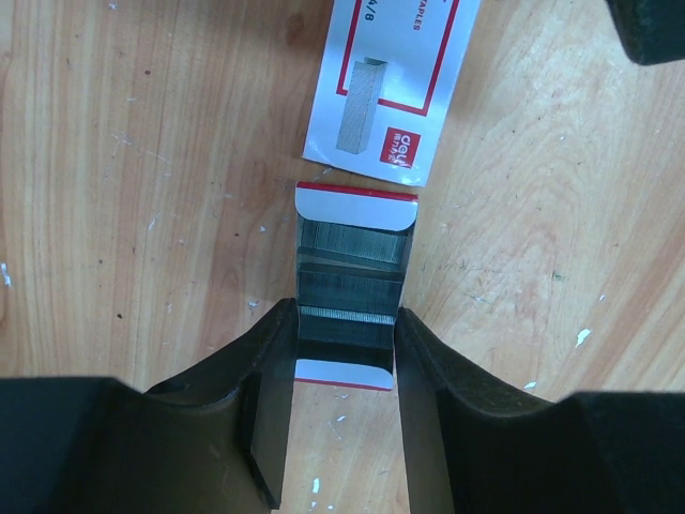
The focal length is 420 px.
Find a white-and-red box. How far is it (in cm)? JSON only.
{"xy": [420, 38], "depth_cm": 11.3}
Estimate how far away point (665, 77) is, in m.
0.120
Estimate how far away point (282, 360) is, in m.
0.105
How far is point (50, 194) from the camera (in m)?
0.149
